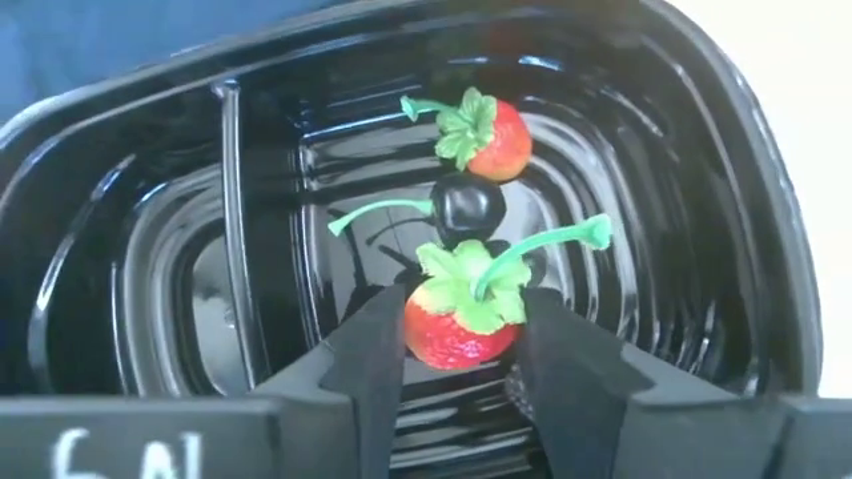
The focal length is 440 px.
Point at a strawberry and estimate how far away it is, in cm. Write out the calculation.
Location: (486, 141)
Edge pixels: (401, 101), (530, 156)
Apparent span = √((530 − 401)² + (156 − 101)²) = 140 px
Actual span ≈ 4.6 cm
Distance from the camera = focal length × actual span ÷ apparent span = 440 × 4.6 ÷ 140 = 14.5 cm
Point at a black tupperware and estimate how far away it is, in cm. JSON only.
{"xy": [169, 246], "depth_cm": 15.8}
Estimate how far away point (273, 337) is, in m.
0.133
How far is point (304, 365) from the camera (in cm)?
6.7
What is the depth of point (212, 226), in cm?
15.9
